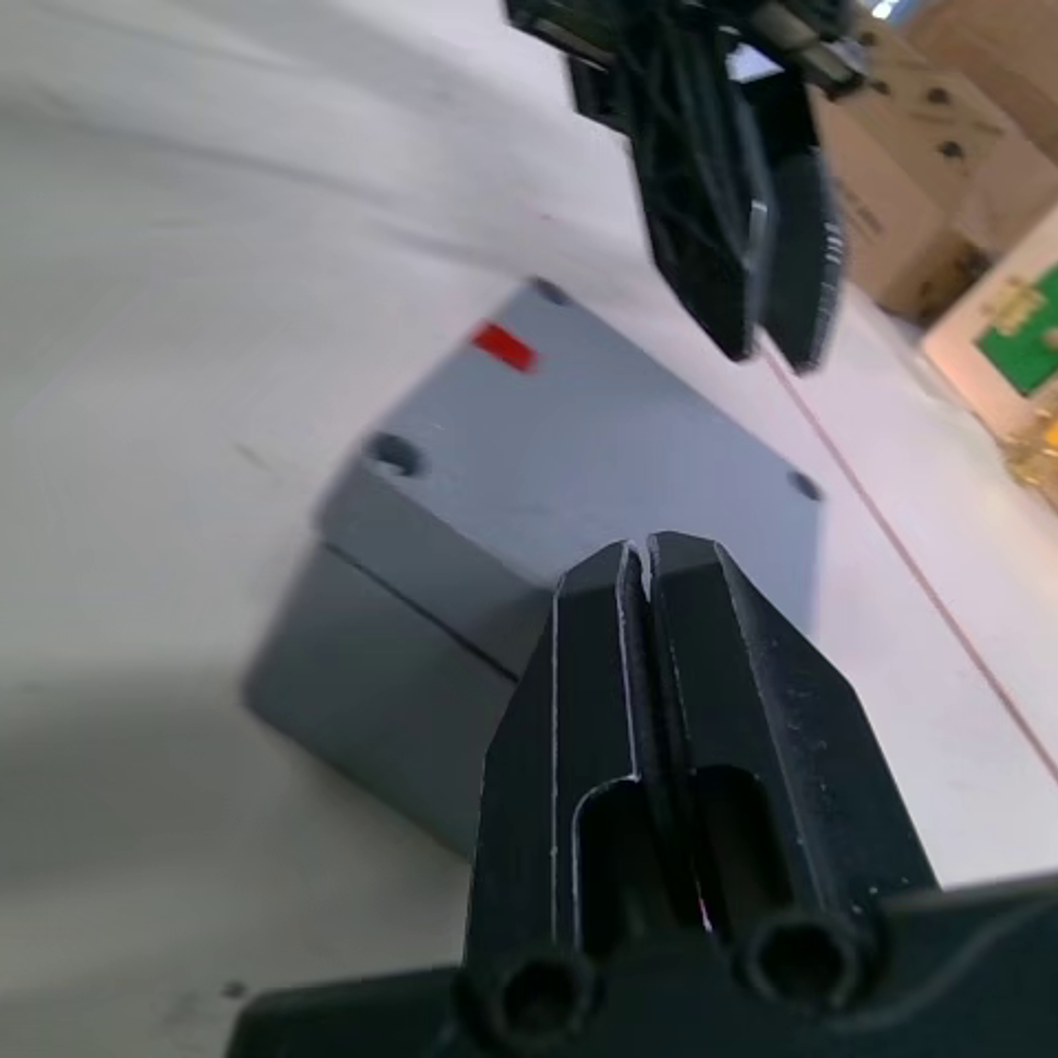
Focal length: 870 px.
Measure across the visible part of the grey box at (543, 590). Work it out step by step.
Actual size ≈ 8.2 cm
Endpoints: (384, 800), (694, 393)
Size in pixels = √((694 - 384)² + (800 - 393)²) = 512 px
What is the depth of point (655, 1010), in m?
0.051
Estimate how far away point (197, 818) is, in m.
0.115
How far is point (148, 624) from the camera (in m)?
0.129
